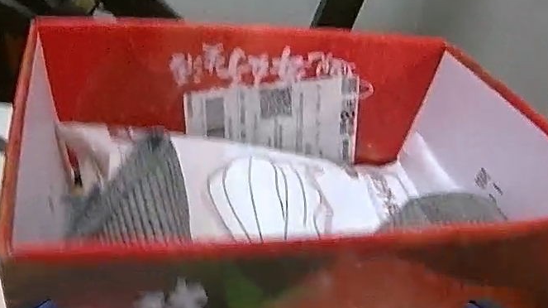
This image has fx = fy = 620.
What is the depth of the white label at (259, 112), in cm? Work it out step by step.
Actual size ≈ 13.1 cm
Endpoints: (184, 106), (356, 120)
Size in the image = √((356 − 184)² + (120 − 106)²) = 173 px
Depth = focal length × actual size / size in the image = 620 × 13.1 / 173 = 46.9 cm
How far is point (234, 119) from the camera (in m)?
0.442
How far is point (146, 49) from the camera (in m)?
0.401
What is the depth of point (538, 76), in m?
0.884
